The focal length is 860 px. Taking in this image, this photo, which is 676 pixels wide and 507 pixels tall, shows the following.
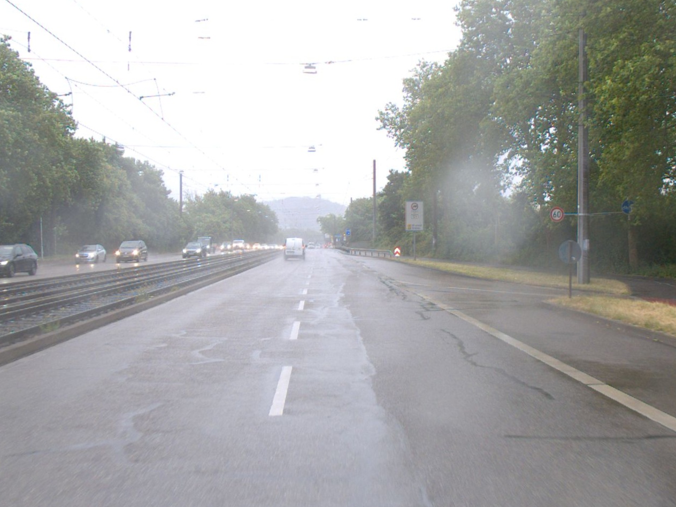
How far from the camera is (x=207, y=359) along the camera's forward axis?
11.2 metres

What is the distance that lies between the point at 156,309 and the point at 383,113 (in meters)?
62.8

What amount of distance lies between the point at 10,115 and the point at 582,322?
52.8 m

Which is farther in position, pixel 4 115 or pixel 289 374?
pixel 4 115

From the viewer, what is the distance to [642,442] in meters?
6.70

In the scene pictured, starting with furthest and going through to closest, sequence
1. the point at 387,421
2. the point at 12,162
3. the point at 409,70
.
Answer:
the point at 409,70 > the point at 12,162 > the point at 387,421

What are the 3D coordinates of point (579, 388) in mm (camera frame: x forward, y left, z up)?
(9159, -2576, -1371)

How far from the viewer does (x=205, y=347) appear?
39.5 feet

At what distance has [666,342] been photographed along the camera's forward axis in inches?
522

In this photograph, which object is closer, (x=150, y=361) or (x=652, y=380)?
(x=652, y=380)

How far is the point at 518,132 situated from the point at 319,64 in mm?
21342

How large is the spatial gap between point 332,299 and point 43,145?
53.4 metres

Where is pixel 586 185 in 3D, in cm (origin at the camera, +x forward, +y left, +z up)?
(4192, -1216, 317)

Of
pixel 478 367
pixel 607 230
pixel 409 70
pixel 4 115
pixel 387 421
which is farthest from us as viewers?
pixel 409 70

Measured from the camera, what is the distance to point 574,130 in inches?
1723

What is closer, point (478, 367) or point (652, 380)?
point (652, 380)

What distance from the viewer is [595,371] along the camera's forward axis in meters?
10.3

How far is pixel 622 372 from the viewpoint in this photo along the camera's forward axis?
1018 centimetres

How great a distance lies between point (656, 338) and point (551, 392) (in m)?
5.65

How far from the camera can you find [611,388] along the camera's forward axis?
360 inches

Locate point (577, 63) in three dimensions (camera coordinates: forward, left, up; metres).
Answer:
(37.73, -10.56, 7.98)

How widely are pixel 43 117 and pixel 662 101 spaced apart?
170 feet

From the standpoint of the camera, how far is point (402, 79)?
77.7 m
